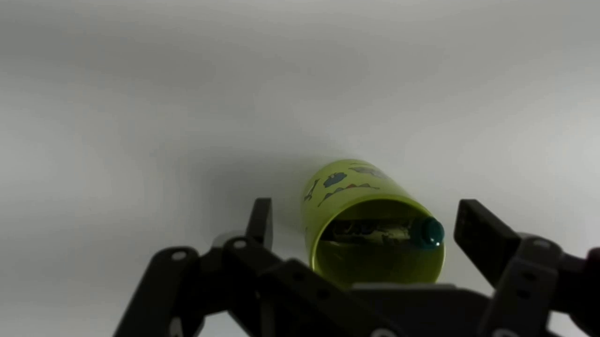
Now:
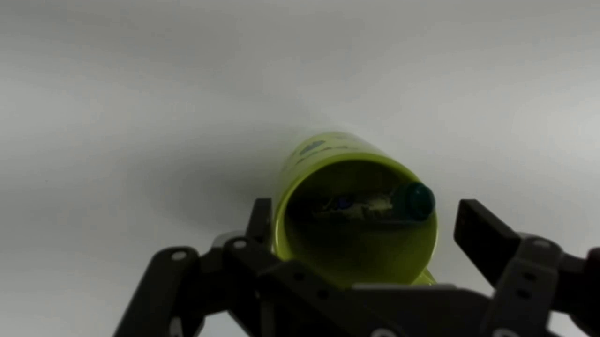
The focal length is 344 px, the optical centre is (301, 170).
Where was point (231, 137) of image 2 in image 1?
[257, 166]
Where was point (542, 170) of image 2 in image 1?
[527, 187]
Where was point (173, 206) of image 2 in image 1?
[205, 228]
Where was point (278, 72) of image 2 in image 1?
[299, 109]
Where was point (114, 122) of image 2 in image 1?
[151, 156]
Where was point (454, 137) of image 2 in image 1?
[453, 162]
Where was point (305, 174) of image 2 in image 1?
[337, 211]
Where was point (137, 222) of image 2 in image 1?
[171, 243]
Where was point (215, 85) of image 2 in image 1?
[243, 121]
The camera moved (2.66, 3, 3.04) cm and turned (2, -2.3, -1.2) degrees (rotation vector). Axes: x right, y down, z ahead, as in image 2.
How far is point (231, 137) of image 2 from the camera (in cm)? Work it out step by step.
Same point in image 1: (257, 166)
Lens distortion: small
Without the rotation = (257, 166) rotated by (-2, 2.3, 1.2) degrees = (271, 177)
Shift in x = 271 − 231 = 40 px
Pixels from centre = 271 − 301 = -30 px
Depth = (focal length × move right − pixels from centre × move ahead) / shift = (344 × 2.66 − (-30) × 3.04) / 40 = (915.04 − (-91.2)) / 40 = 1006.24 / 40 = 25.2 cm
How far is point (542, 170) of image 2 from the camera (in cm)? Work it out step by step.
Same point in image 1: (527, 187)
Lens distortion: small
Without the rotation = (527, 187) rotated by (-2, 2.3, 1.2) degrees = (547, 205)
Shift in y = 205 − 170 = 35 px
Pixels from centre = 205 − 170 = 35 px
Depth = (focal length × move down − pixels from centre × move ahead) / shift = (344 × 3 − 35 × 3.04) / 35 = (1032 − 106.4) / 35 = 925.6 / 35 = 26.4 cm
